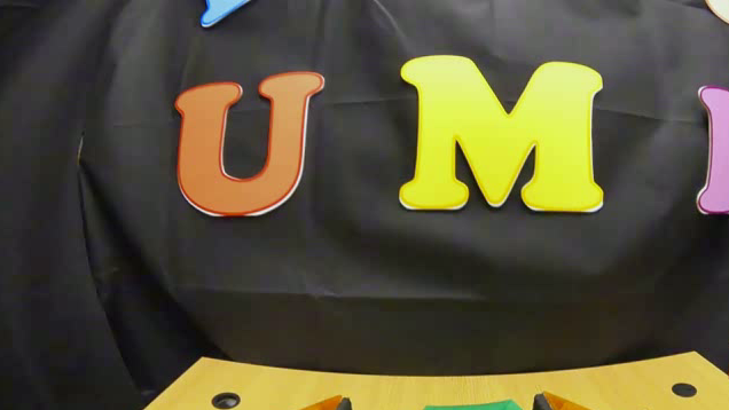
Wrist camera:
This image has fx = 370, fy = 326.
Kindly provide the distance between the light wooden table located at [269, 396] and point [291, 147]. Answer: 47.9 cm.
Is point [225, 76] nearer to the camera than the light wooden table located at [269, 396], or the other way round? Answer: The light wooden table located at [269, 396].
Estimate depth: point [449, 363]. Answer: 58.2 cm.
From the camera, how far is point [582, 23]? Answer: 53.3 cm.
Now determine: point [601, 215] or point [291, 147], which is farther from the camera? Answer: Point [291, 147].
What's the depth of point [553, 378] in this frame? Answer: 51.5 cm.
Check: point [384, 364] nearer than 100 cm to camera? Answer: Yes.
